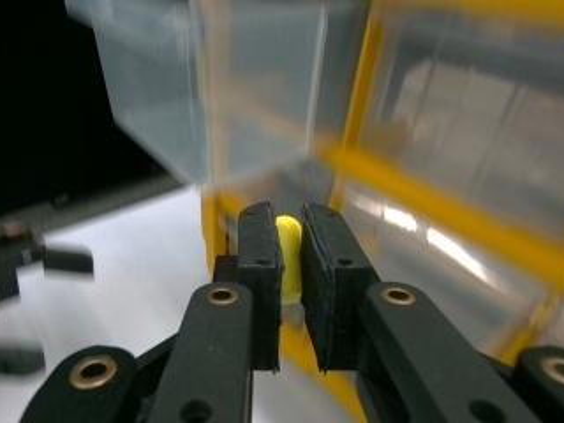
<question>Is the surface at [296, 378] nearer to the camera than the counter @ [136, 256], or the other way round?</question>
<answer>surface at [296, 378]</answer>
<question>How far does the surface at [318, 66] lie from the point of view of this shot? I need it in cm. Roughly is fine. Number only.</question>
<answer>18</answer>
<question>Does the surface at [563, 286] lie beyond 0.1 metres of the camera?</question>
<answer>Yes</answer>
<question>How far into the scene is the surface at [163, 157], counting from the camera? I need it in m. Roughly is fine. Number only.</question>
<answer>0.20</answer>
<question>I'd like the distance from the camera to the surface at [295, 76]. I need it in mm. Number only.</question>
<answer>180</answer>
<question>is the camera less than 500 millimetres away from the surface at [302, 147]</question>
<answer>Yes</answer>
